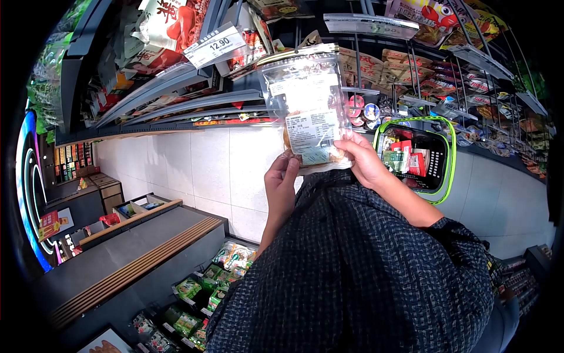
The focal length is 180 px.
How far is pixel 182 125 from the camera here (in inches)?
58.80

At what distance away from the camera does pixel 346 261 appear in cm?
23.4

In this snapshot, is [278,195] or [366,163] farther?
[278,195]

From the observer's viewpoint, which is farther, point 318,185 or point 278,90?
point 318,185

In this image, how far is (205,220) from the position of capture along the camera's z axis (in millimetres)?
1758

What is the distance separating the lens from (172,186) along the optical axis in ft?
7.316

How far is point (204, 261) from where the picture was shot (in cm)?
152.3

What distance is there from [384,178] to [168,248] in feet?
4.828

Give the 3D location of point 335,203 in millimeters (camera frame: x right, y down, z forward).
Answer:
(93, 43, 328)

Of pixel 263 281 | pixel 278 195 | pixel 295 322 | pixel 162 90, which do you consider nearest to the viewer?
pixel 295 322

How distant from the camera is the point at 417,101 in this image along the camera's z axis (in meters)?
0.335

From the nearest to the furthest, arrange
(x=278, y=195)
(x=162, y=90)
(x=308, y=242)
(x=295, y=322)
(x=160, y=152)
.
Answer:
(x=295, y=322)
(x=308, y=242)
(x=278, y=195)
(x=162, y=90)
(x=160, y=152)

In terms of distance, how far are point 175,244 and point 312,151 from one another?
4.608ft

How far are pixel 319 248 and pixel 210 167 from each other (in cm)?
185.1

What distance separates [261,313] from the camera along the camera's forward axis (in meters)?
0.213

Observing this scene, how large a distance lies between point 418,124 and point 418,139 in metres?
0.136

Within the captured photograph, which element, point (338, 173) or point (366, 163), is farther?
point (338, 173)

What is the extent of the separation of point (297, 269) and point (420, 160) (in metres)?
1.208

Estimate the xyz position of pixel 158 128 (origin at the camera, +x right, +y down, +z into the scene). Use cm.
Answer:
(-110.8, -44.5, 122.8)

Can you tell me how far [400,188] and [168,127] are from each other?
173.1 centimetres

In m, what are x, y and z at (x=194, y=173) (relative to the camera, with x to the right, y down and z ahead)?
(-1.107, -0.082, 1.972)

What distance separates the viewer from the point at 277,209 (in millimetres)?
358

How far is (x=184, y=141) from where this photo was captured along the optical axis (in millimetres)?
1949
